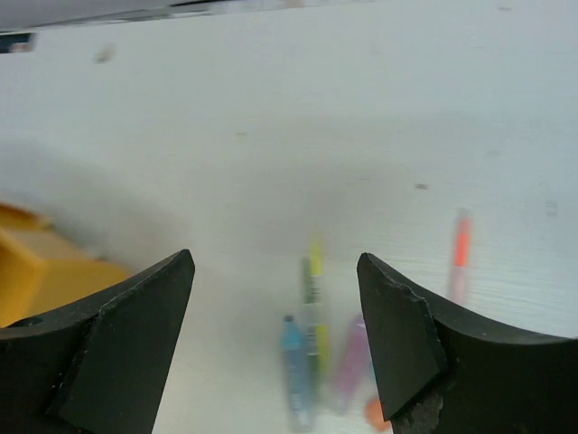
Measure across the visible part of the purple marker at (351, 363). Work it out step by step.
Physical size ≈ 2.4 cm
Edge pixels: (340, 360), (365, 368)
Size in pixels = √((365 − 340)² + (368 − 360)²) = 26 px
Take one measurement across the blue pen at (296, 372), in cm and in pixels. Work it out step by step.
Physical size ≈ 2.3 cm
Edge pixels: (285, 374), (308, 371)
Size in pixels = √((308 − 285)² + (374 − 371)²) = 23 px
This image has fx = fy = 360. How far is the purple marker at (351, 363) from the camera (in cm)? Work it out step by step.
Distance from the camera = focal length × physical size / size in pixels = 360 × 2.4 / 26 = 33.2 cm
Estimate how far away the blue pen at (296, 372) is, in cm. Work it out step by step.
Distance from the camera = focal length × physical size / size in pixels = 360 × 2.3 / 23 = 36.0 cm
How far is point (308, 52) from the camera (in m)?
0.424
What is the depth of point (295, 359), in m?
0.346
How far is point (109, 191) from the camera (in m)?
0.464
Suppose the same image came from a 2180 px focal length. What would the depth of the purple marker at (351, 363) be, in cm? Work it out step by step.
Distance from the camera = focal length × physical size / size in pixels = 2180 × 2.4 / 26 = 201.2 cm
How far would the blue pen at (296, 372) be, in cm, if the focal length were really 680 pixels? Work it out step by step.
Distance from the camera = focal length × physical size / size in pixels = 680 × 2.3 / 23 = 68.0 cm
